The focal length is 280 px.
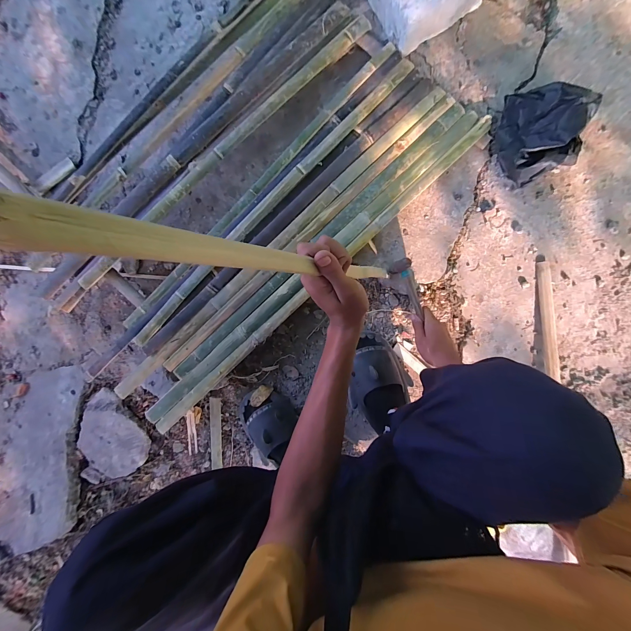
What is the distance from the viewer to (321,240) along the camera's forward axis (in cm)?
32.8

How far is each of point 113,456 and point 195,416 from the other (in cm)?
25.2

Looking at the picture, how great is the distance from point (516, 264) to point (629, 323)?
0.944 feet

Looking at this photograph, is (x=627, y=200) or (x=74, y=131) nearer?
(x=627, y=200)

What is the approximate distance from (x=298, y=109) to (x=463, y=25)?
411mm

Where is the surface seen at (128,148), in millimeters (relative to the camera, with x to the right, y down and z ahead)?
(-493, -440, 736)

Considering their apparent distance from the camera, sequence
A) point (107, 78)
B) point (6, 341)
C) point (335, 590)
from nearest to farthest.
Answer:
1. point (335, 590)
2. point (107, 78)
3. point (6, 341)

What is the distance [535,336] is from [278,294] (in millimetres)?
617

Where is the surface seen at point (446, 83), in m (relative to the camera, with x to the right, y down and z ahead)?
(0.300, -0.532, 0.639)

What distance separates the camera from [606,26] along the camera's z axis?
587mm

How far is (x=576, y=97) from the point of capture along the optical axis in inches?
20.81

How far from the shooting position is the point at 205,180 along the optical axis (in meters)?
0.706

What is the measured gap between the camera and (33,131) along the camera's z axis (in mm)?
764

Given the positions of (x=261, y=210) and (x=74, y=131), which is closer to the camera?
(x=261, y=210)

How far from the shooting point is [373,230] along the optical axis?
63.0cm

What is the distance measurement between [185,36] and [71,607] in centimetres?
109.3

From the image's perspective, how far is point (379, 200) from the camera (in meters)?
0.629

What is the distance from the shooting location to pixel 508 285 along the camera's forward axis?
0.658 meters

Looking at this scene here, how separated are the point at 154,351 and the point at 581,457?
74.0 cm

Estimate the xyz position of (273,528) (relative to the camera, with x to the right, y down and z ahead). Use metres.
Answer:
(-0.052, 0.263, 0.343)

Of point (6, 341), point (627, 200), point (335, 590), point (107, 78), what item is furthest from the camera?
point (6, 341)

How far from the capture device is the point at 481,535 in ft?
1.085

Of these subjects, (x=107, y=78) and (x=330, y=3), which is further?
(x=107, y=78)
